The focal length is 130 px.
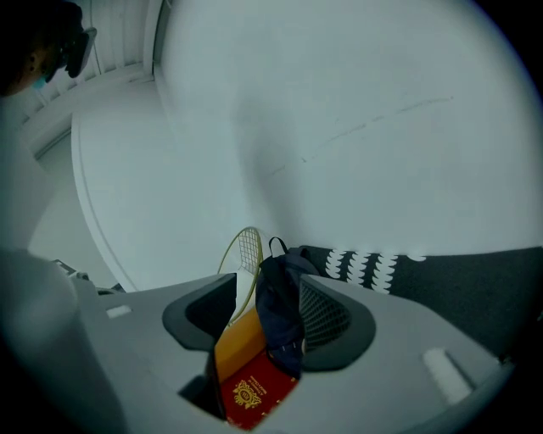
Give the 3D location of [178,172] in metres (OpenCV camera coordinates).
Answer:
(-0.861, -0.382, 1.021)

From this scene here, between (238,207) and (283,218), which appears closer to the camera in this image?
(283,218)

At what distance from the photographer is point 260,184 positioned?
19.95 inches

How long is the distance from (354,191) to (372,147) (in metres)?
0.11

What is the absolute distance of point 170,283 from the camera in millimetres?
877

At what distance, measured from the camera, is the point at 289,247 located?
522mm

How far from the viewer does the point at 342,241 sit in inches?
13.86

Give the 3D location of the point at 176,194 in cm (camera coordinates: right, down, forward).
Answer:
(-84.8, -17.0, 100.6)

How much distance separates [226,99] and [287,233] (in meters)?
0.62

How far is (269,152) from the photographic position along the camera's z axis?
0.41m

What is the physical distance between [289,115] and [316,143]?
111mm

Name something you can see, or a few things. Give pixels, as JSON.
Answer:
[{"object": "backpack", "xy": [280, 309]}]

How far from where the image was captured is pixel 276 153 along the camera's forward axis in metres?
0.39

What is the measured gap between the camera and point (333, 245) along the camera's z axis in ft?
1.24

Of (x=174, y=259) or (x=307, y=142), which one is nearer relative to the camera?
(x=307, y=142)

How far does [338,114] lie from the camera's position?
8.64 inches

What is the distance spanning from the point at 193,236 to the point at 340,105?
1.28 metres

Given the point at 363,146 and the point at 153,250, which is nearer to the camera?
the point at 363,146
